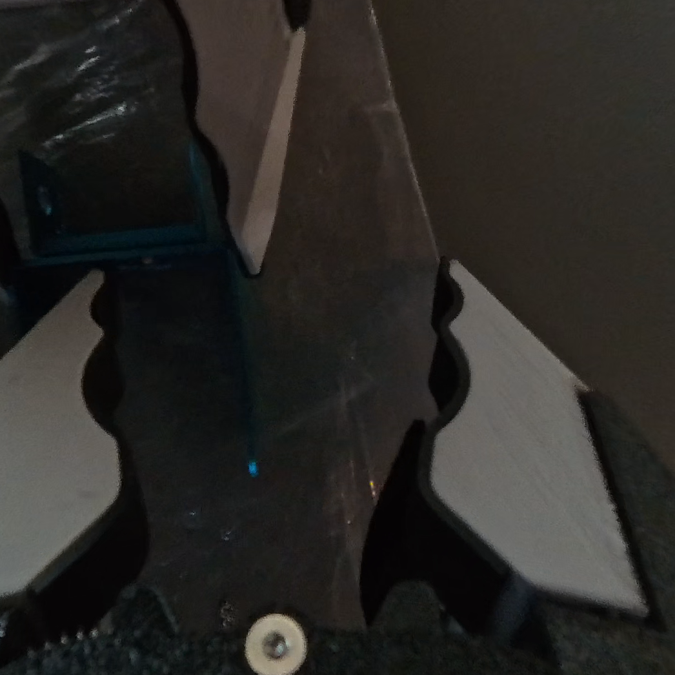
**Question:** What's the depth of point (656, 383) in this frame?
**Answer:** That's 179 millimetres.

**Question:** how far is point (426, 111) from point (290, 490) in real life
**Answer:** They're about 122 millimetres apart.

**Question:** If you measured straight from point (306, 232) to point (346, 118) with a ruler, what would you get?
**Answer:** My estimate is 36 millimetres.

